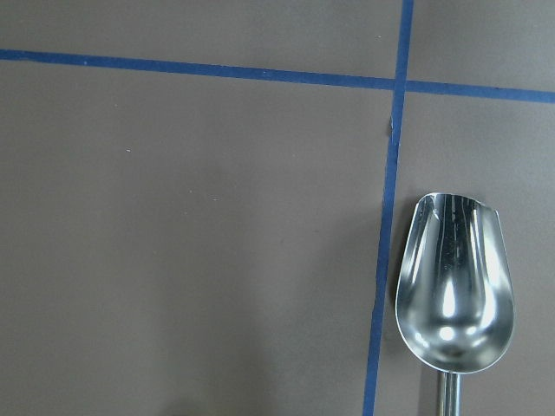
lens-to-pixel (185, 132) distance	364 millimeters
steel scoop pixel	(453, 286)
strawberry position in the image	no strawberry visible
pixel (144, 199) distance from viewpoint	367 millimeters
